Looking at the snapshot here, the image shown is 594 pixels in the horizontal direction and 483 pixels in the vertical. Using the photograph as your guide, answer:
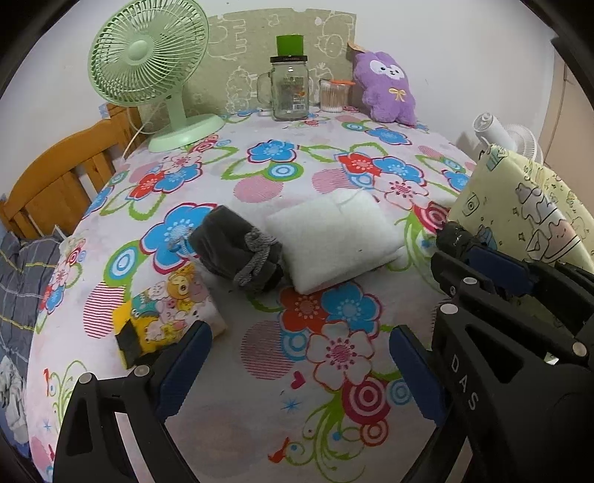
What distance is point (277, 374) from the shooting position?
12.1 centimetres

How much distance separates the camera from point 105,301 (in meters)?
0.148

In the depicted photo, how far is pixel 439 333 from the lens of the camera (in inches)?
2.48

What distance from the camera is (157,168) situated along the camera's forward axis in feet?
0.970

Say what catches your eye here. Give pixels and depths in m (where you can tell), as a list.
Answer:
- grey roll (241, 253): 0.126 m
- tablecloth (260, 427): 0.100 m
- white towel (334, 238): 0.156 m
- cartoon pack (167, 316): 0.117 m
- wooden chair (56, 178)
- green fan (149, 71)

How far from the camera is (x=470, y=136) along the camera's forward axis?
58.8 cm

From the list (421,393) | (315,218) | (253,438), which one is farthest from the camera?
(315,218)

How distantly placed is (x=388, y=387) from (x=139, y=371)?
12.7 cm

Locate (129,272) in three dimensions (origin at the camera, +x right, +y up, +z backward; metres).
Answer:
(-0.157, -0.012, -0.168)

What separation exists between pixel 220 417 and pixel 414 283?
16.0cm

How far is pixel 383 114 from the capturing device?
0.396 meters

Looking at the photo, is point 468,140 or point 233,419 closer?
point 233,419

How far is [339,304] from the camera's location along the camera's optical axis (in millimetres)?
150

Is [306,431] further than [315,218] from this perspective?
No

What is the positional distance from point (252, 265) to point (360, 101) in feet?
1.787

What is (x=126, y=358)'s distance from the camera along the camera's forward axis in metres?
0.097

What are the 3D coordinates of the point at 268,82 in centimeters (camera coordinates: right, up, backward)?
(-7.3, 42.6, -42.4)

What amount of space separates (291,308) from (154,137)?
1.542 ft
